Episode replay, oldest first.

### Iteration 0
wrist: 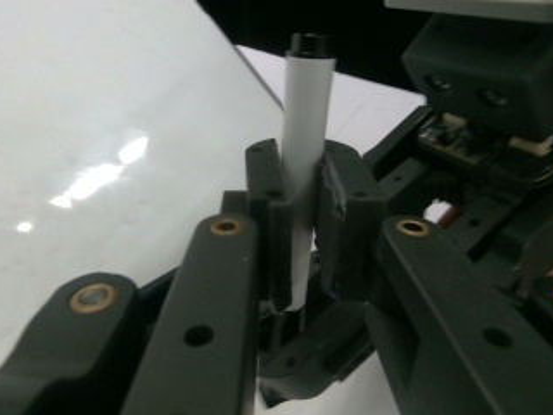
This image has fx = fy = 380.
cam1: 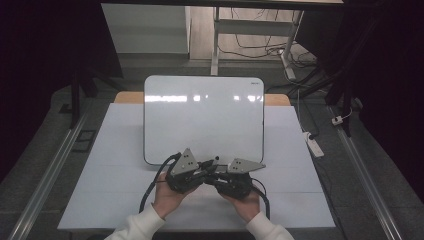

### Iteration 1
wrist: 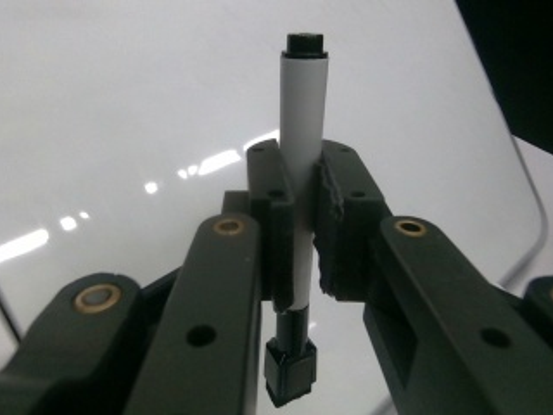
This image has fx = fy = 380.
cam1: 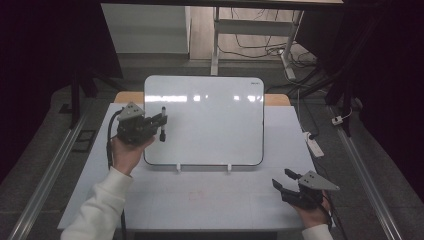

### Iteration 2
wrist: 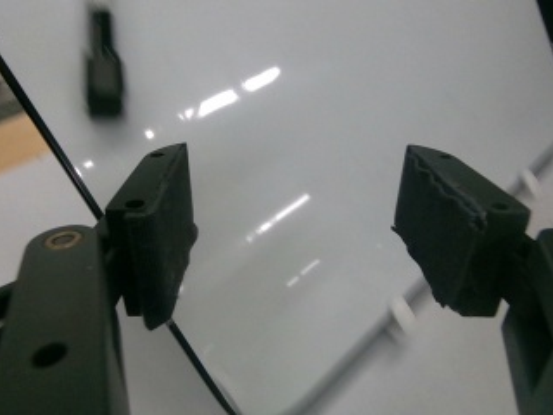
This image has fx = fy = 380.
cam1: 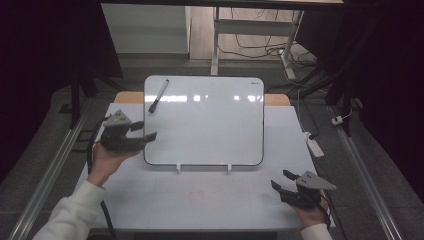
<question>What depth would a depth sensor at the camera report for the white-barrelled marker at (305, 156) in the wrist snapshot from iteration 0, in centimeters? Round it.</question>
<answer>10</answer>
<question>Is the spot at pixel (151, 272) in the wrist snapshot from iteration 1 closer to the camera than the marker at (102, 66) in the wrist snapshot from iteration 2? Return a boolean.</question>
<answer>false</answer>
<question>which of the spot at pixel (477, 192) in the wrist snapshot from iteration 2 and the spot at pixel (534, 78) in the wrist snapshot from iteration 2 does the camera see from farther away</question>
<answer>spot at pixel (534, 78) in the wrist snapshot from iteration 2</answer>
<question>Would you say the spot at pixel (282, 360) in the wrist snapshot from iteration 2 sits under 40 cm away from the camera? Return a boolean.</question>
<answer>true</answer>
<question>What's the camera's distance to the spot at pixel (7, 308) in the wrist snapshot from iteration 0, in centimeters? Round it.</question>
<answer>17</answer>
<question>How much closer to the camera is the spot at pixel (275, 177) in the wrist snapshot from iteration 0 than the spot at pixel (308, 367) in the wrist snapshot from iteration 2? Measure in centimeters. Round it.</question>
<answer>11</answer>
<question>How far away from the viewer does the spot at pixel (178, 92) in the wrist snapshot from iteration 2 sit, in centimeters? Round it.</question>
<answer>18</answer>
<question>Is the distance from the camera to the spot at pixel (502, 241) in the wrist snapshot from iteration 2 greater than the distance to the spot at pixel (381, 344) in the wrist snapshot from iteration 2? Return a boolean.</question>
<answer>false</answer>
